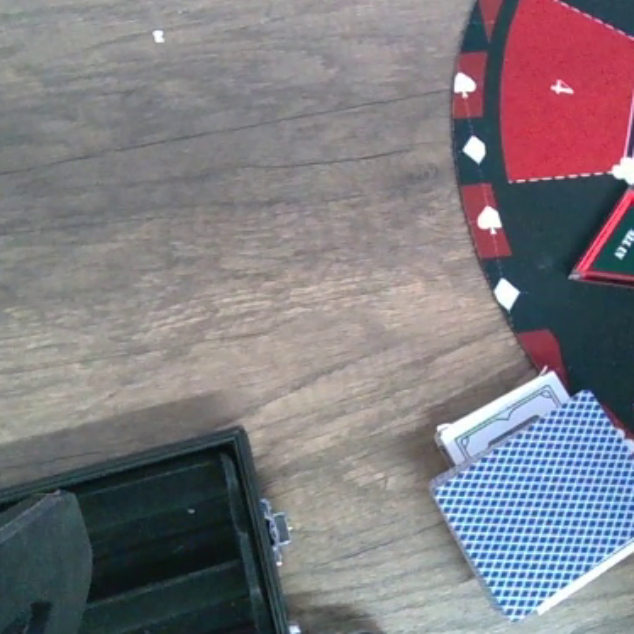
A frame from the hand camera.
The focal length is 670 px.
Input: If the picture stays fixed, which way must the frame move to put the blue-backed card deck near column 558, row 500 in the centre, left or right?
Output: right
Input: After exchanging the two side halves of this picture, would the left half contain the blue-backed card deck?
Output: yes
